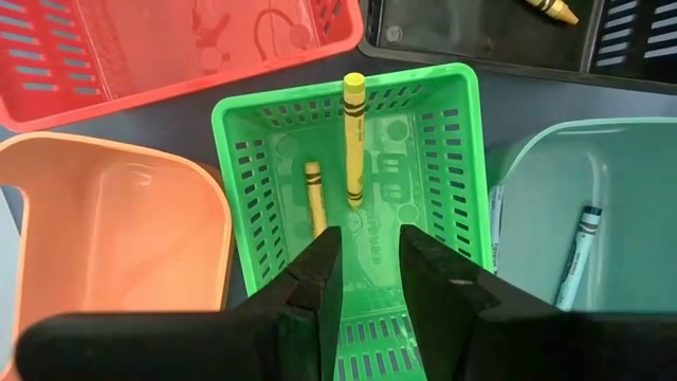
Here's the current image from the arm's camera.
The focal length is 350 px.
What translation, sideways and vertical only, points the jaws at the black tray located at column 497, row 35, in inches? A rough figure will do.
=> right by 3; up by 3
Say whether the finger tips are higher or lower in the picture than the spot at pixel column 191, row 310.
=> Higher.
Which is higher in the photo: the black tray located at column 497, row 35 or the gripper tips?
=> The black tray located at column 497, row 35.
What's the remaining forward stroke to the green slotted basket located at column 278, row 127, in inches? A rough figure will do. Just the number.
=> 4
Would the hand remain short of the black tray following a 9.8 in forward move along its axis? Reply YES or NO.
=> NO.
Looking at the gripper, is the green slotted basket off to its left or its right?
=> left
